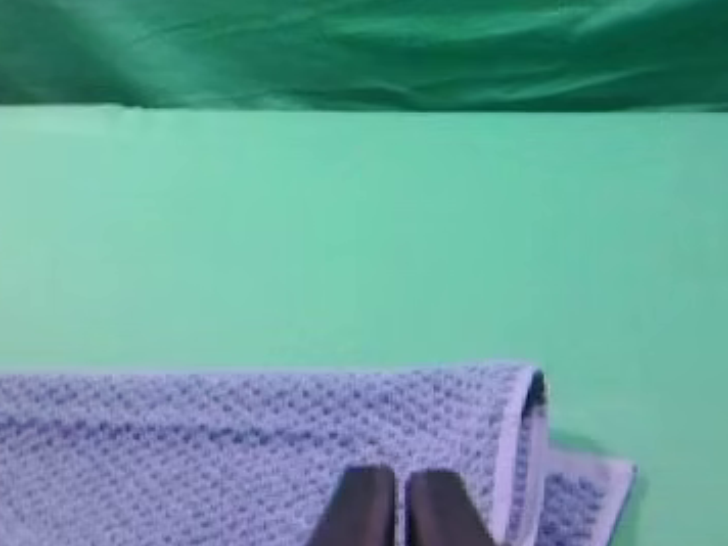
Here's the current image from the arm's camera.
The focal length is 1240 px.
**Question:** How far from the camera would you say the spot at pixel [637, 156] is in centimetres?
**Answer:** 68.7 cm

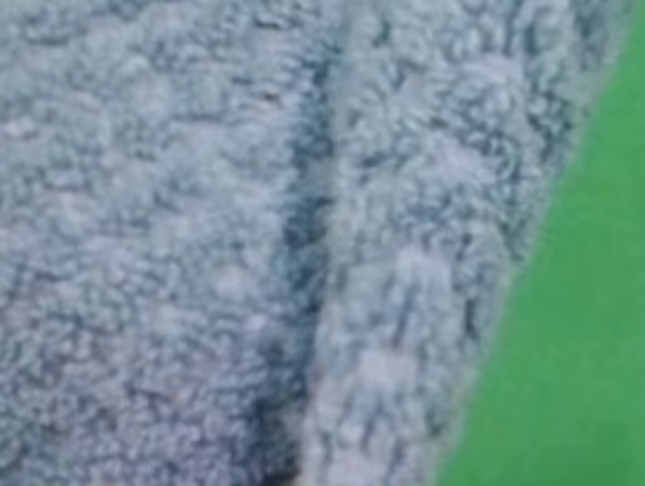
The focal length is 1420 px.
**Question:** How far from the camera would you say the spot at pixel [45, 205] is in centimetres?
**Answer:** 14.3 cm

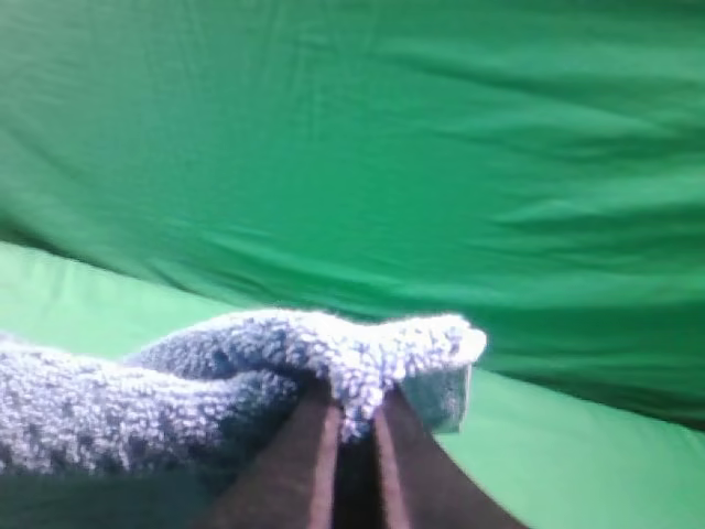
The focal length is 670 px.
**Question:** How far from the camera would you say the spot at pixel [384, 76] is in centimetres?
**Answer:** 43.2 cm

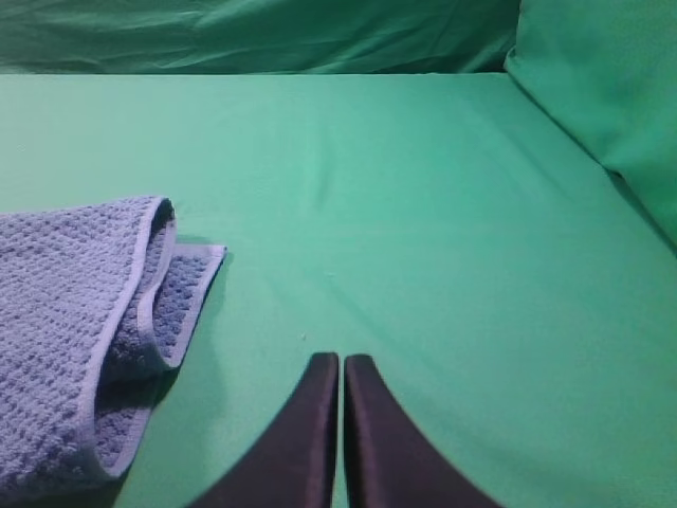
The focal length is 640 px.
**Question:** How far from the camera would you say the spot at pixel [57, 143] is in centimetres?
**Answer:** 53.9 cm

